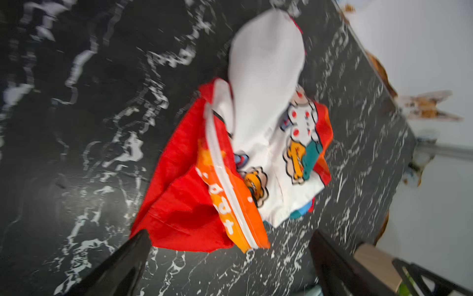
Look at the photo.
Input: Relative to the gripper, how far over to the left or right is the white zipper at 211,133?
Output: Around 2.7 cm to the left.
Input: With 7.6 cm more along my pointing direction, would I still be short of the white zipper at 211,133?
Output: Yes
